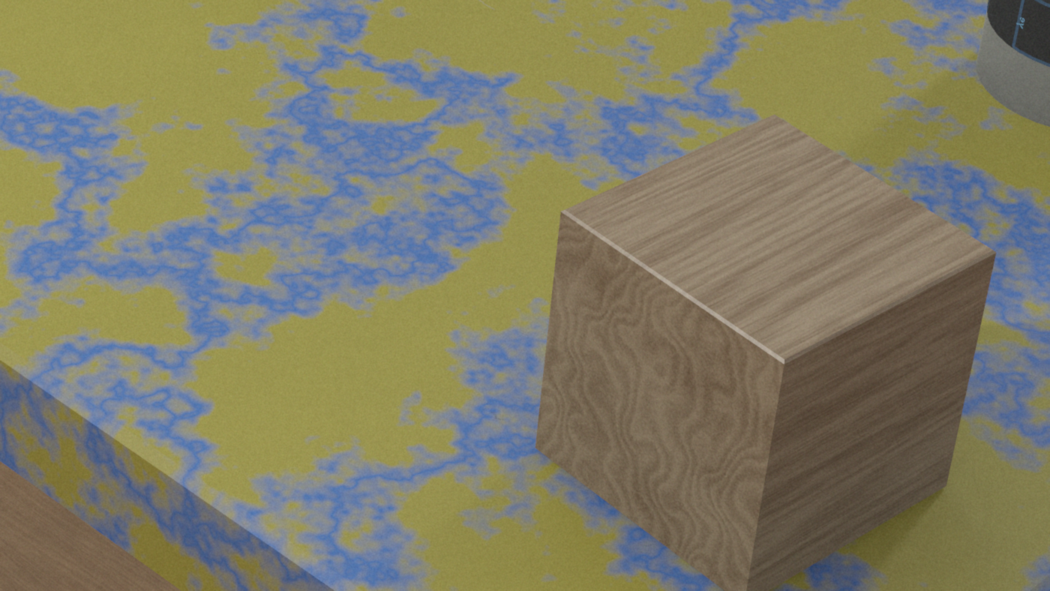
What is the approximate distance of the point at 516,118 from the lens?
2.186 ft

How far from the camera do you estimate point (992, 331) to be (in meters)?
0.616

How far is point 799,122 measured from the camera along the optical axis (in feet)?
2.212

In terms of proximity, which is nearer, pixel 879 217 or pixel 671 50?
pixel 879 217

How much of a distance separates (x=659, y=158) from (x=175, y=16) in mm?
119

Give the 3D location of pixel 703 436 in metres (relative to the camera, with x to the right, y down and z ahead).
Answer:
(0.032, 0.025, 0.532)

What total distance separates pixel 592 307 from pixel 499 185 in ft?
0.347

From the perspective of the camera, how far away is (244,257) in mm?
615

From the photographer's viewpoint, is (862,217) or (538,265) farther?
(538,265)

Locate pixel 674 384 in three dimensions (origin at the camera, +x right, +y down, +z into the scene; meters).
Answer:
(0.027, 0.016, 0.533)

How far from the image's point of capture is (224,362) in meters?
0.586

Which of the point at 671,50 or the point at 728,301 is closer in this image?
the point at 728,301

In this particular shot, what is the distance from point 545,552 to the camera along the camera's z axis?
0.548 meters

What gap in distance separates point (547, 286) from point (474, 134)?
0.057 meters

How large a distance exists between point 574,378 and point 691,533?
3.6cm

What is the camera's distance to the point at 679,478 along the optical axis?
1.776ft

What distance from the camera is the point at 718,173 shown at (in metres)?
0.553
